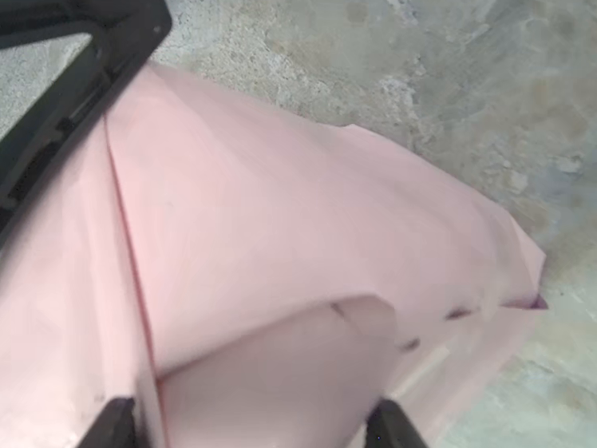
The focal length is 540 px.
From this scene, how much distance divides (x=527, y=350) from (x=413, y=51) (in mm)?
105

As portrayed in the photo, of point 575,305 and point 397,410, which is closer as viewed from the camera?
point 397,410

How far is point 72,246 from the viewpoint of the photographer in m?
0.103

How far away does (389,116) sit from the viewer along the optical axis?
0.690ft

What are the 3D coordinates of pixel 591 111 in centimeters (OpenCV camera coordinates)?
(9.5, -3.6, 18.1)

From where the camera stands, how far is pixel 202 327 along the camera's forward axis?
0.307 feet

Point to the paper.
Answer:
(274, 209)

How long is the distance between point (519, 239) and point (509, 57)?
5.9 centimetres

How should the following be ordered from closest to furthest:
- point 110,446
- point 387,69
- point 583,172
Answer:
point 110,446
point 583,172
point 387,69

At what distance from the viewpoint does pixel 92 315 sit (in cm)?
10.1

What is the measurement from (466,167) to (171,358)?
0.456ft

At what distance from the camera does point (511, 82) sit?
190 mm

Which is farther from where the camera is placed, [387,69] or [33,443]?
[387,69]

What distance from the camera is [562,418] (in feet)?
0.627

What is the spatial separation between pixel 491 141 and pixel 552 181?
2.3 cm

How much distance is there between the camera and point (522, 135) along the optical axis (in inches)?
7.50

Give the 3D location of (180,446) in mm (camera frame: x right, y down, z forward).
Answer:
(-19, 32, 92)

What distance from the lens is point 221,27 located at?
0.801 ft
